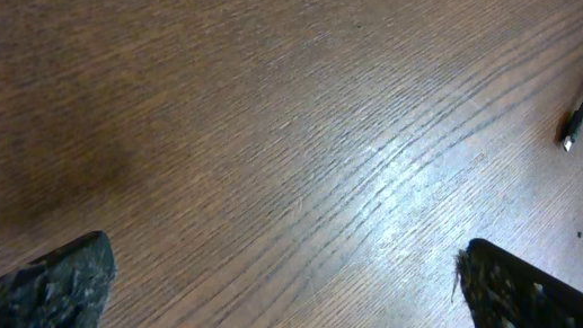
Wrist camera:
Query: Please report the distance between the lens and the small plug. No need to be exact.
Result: 236 millimetres
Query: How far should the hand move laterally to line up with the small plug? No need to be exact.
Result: 185 millimetres right
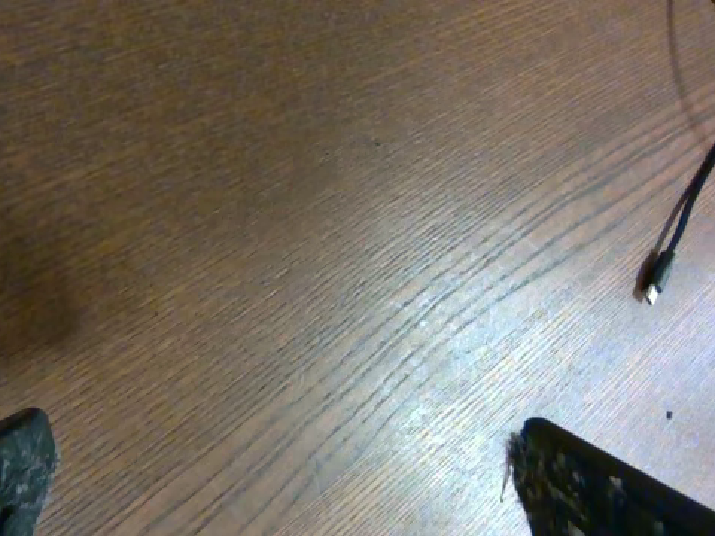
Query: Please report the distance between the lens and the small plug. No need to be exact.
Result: 237 millimetres
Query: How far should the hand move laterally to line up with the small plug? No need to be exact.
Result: 182 millimetres right
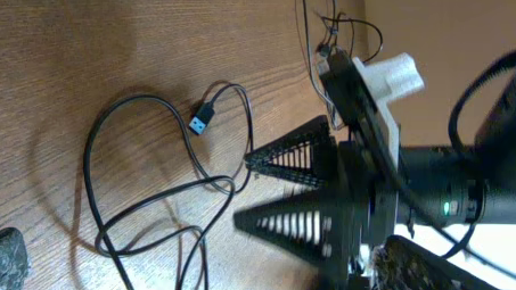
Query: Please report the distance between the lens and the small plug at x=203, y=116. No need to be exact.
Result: 316 millimetres
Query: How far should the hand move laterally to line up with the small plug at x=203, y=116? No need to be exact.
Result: 6 millimetres left
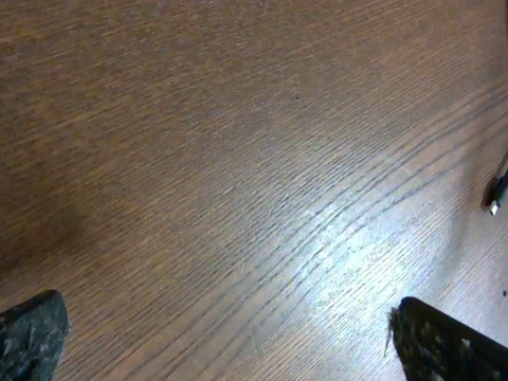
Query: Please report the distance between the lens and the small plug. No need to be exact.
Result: 236 millimetres
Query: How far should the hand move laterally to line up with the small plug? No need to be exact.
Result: 185 millimetres right
